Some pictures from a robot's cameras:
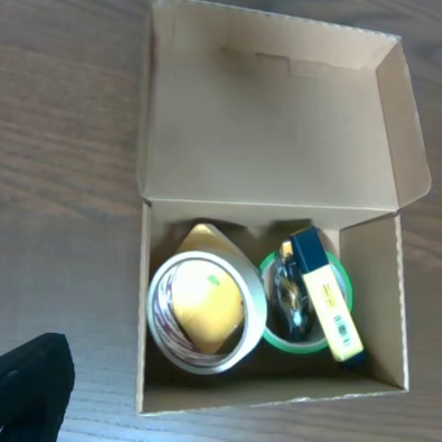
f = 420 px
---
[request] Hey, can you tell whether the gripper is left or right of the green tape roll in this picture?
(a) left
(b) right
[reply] a
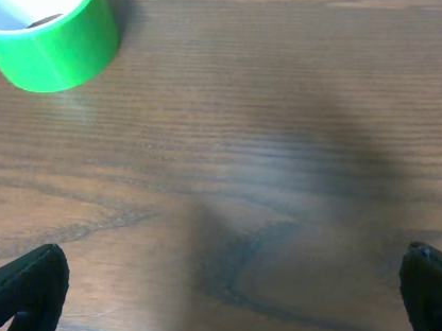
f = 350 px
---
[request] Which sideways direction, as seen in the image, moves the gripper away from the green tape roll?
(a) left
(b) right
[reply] b
